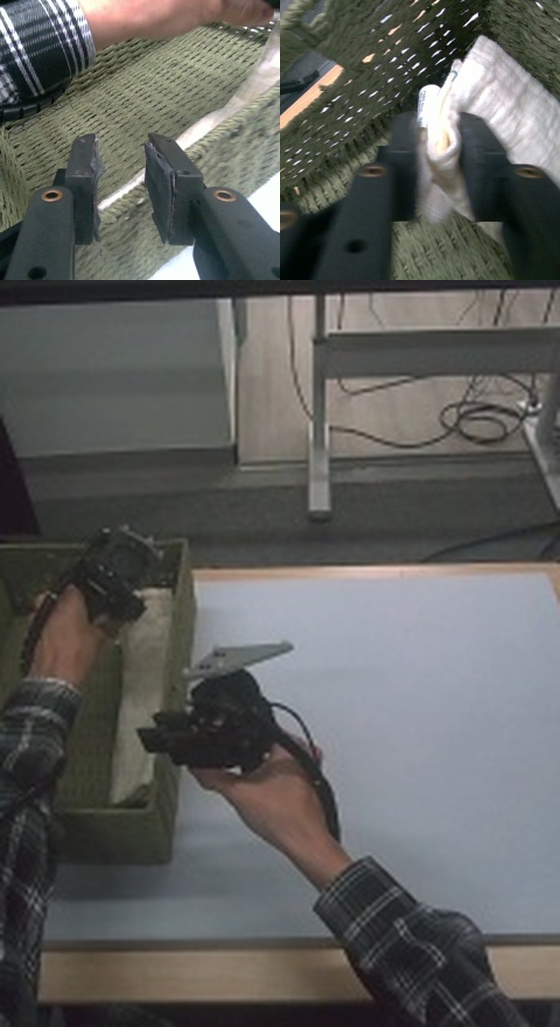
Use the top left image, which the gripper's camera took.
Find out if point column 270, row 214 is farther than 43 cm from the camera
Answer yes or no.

no

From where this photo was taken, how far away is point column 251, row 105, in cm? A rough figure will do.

14 cm

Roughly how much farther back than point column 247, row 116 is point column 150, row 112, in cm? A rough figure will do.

18 cm

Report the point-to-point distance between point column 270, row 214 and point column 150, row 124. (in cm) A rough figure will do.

15 cm

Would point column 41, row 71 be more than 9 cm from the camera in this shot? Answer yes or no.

yes

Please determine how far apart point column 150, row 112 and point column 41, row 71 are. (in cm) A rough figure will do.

19 cm

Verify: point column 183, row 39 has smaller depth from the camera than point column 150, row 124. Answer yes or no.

no

